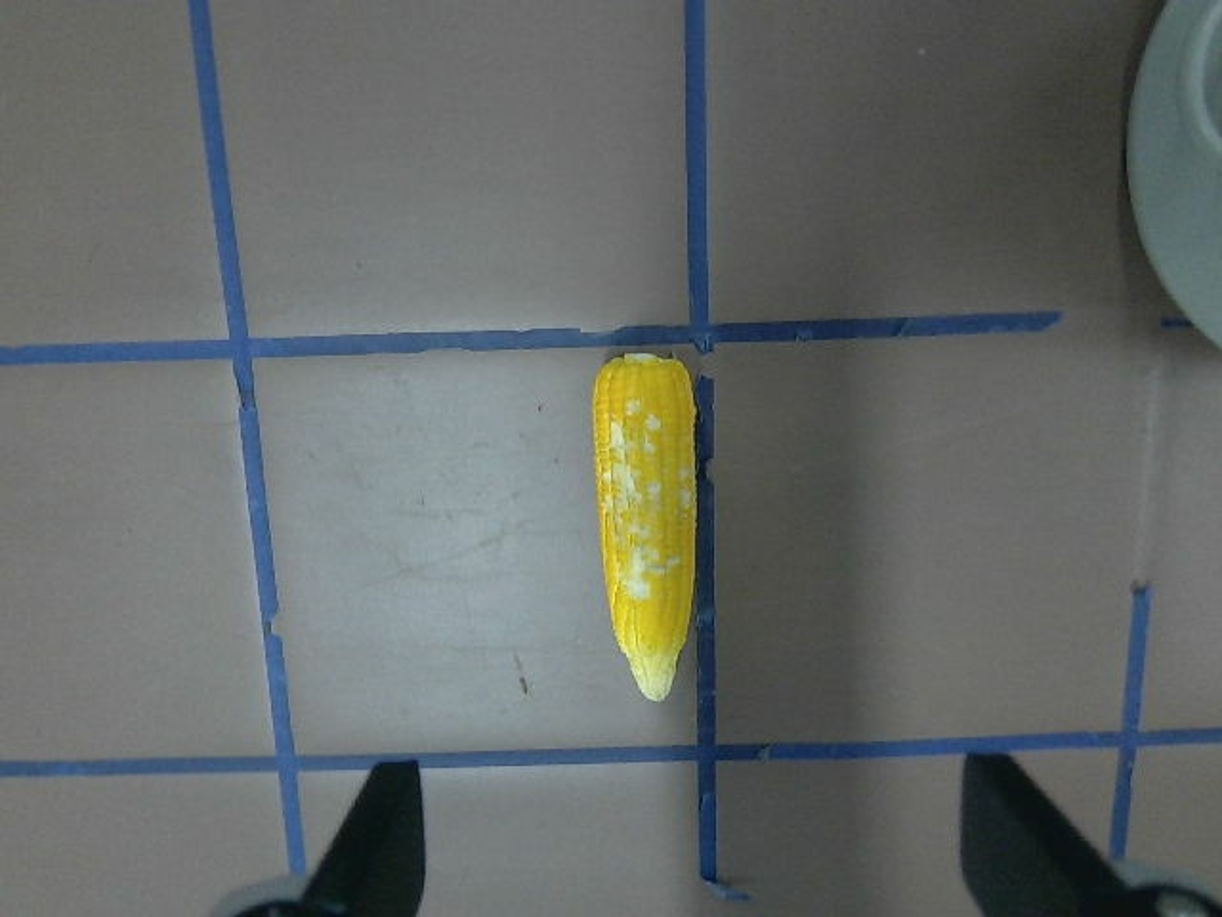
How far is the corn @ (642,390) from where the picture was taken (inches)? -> About 16.2 inches.
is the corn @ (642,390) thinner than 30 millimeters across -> no
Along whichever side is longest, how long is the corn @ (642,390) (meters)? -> About 0.176 meters.
